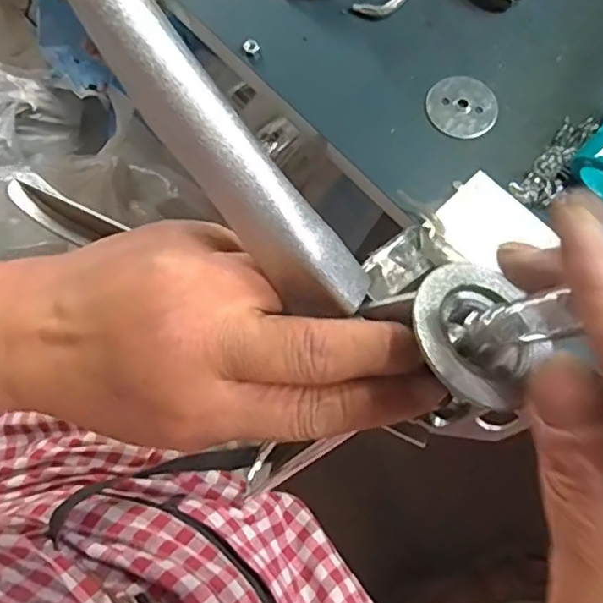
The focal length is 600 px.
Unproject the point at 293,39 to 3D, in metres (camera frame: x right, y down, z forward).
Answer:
(-0.006, -0.187, 0.412)

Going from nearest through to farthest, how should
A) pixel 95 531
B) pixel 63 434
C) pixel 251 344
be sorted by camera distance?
pixel 251 344
pixel 95 531
pixel 63 434

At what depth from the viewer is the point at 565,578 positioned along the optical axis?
131 millimetres

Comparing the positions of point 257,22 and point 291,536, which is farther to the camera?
point 291,536

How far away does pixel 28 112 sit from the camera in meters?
0.98

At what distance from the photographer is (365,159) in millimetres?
393

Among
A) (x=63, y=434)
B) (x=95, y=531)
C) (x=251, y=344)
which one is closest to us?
(x=251, y=344)

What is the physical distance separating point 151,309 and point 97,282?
27 millimetres

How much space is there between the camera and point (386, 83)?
0.40m

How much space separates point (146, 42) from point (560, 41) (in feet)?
1.18

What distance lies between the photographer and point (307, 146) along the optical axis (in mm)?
880

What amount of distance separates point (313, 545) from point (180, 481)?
0.11 m

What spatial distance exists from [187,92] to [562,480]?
12.8 cm

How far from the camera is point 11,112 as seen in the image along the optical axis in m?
0.95

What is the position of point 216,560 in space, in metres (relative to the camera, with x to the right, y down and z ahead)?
(-0.053, 0.161, 0.390)

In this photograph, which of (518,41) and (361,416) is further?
(518,41)

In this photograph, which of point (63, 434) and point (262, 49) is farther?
point (63, 434)

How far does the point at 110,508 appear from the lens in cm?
40.1

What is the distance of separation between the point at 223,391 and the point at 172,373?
0.02 metres

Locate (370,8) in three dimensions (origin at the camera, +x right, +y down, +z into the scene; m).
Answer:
(0.049, -0.209, 0.408)

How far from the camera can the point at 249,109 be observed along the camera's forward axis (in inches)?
35.05

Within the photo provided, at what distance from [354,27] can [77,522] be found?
0.38 meters

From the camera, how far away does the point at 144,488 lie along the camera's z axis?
0.45m
